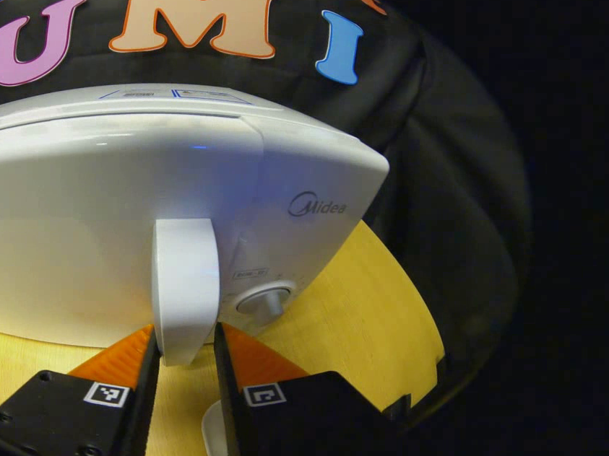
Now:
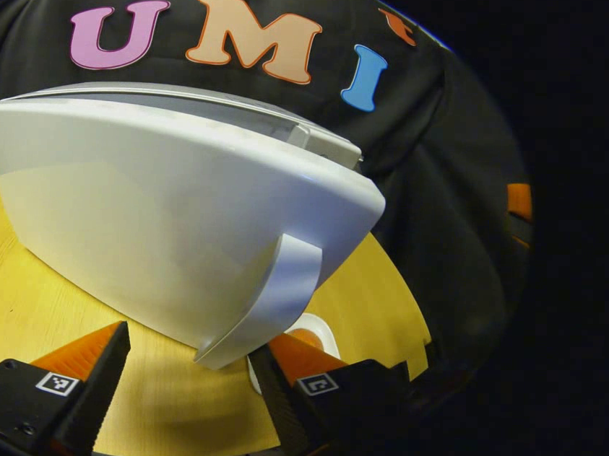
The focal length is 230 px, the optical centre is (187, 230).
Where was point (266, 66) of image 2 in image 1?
[215, 42]
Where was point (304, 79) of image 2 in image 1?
[266, 52]
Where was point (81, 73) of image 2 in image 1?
[3, 92]
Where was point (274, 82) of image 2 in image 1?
[232, 61]
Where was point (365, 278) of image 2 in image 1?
[372, 306]
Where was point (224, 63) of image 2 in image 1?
[159, 46]
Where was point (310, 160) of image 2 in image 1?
moved
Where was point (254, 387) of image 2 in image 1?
out of view
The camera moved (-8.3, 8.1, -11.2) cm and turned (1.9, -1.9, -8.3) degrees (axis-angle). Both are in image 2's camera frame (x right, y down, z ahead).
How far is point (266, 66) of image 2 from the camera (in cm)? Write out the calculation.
Same point in image 1: (215, 42)
Lens distortion: too large to triangulate
Estimated depth ≈ 44.8 cm
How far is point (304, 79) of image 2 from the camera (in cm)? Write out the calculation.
Same point in image 1: (266, 52)
Lens distortion: too large to triangulate
Estimated depth ≈ 45.5 cm
